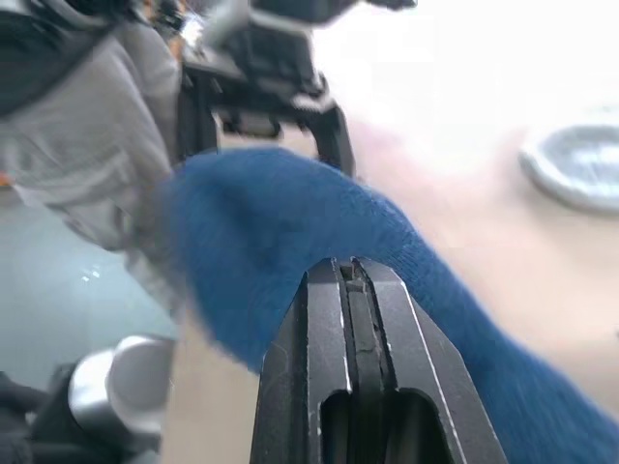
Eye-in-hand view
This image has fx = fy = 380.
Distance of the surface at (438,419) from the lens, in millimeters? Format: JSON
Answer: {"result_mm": 53}
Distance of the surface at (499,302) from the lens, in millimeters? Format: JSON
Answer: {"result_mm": 149}
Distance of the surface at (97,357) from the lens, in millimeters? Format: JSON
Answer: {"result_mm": 318}
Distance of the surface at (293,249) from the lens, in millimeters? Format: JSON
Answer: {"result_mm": 119}
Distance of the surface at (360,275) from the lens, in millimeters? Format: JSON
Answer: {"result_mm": 79}
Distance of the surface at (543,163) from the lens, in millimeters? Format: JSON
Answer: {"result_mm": 196}
